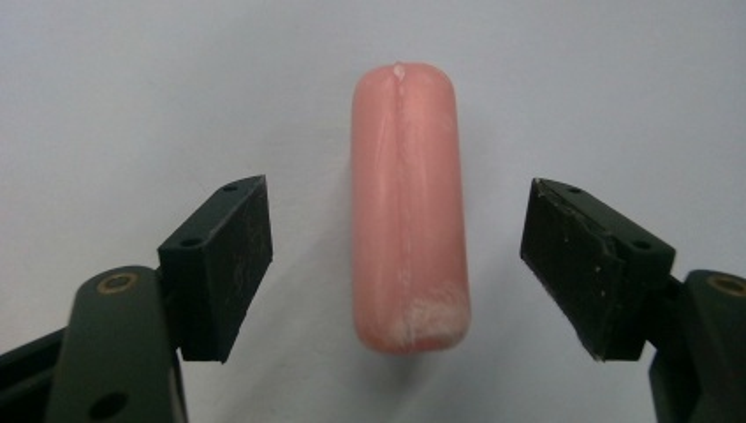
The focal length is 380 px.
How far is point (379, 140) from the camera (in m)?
0.101
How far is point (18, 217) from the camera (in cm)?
14.4
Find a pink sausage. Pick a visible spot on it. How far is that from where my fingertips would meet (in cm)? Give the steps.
Where the fingertips would meet: at (390, 195), depth ~ 10.8 cm
Pink sausage: at (407, 207), depth ~ 9.5 cm
Forward = object depth - fingertip depth = 9.5 - 10.8 = -1.3 cm
Right of the fingertips ~ 0.4 cm
Down from the fingertips ~ 0.3 cm
Distance = sqrt(forward**2 + right**2 + down**2) = sqrt((-1.3)**2 + 0.4**2 + 0.3**2) = 1.4 cm
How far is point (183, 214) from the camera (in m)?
0.147
